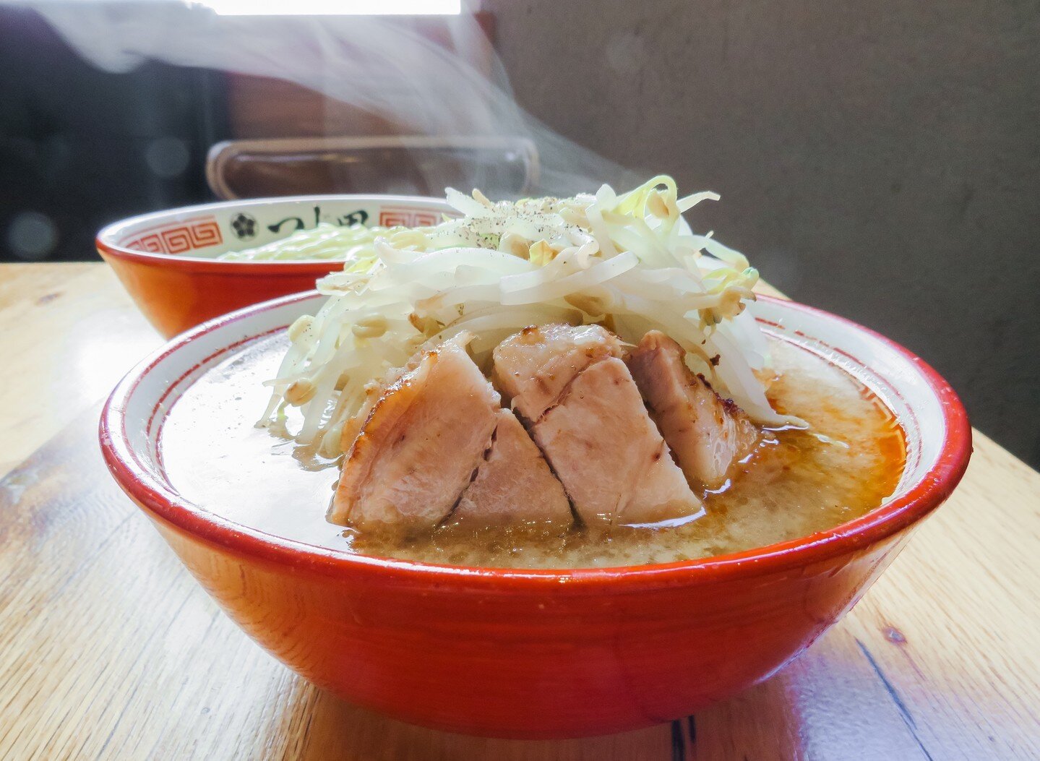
depth from camera for the sliced pork chashu at pixel column 592, row 426 about 22.5 cm
What's the distance to the spot at pixel column 42, row 561 from the camera position? about 27.7 cm
Compute the depth of the spot at pixel column 12, row 572 in camera coordinates. about 27.2 cm
Which one is less deep in the scene, the spot at pixel column 438, row 395 or the spot at pixel column 560, row 618? the spot at pixel column 560, row 618
